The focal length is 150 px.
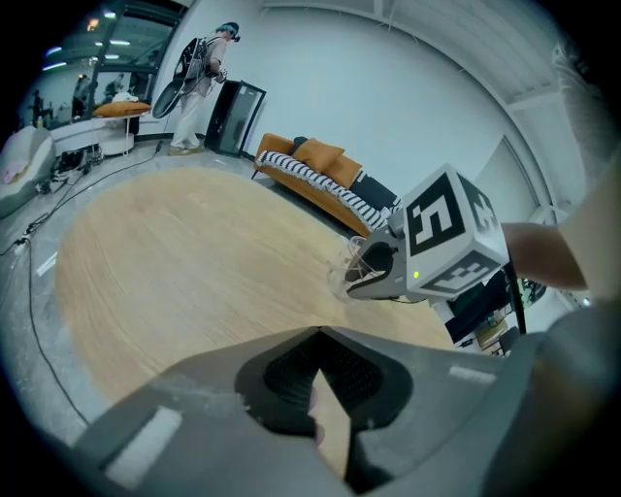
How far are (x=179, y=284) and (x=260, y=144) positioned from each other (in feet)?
5.123

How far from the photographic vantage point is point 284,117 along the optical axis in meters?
1.472

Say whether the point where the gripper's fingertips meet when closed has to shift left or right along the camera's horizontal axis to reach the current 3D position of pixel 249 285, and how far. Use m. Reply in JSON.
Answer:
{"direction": "left", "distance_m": 0.091}

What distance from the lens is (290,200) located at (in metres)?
1.491

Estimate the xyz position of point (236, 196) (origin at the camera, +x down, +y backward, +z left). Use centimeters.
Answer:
(-12.3, -29.9, 17.5)

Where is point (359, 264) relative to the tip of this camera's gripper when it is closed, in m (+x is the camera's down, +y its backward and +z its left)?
(-0.034, -0.095, -0.058)

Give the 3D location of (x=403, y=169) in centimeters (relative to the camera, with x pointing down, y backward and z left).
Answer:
(-93.8, -141.0, -102.7)

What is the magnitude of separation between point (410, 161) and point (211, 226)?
1.957 m

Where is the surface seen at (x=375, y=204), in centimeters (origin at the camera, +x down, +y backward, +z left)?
(-54.0, -158.7, -70.9)

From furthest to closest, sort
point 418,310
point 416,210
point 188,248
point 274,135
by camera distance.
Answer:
point 274,135
point 418,310
point 188,248
point 416,210

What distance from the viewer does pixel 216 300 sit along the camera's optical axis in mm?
145

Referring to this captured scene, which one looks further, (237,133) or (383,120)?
(237,133)

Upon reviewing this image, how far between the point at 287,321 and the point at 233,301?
70 millimetres

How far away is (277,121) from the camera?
1519 millimetres

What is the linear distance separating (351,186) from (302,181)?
0.648 m

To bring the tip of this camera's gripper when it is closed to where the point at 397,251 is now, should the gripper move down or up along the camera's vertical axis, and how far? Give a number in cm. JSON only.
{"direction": "up", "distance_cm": 5.2}

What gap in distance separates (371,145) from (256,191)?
66.04 inches

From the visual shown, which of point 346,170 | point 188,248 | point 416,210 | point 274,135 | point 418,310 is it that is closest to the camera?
point 416,210

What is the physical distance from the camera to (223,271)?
0.569 feet

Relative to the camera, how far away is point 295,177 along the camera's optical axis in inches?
49.02

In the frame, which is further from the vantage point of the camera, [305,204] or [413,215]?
[305,204]

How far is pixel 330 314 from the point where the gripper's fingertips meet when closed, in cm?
10.7

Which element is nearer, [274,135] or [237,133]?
[274,135]

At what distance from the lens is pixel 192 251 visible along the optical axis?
16.6cm

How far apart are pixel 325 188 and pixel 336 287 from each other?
3.795ft

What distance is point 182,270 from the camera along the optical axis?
0.144m

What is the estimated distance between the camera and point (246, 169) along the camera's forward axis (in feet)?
5.286
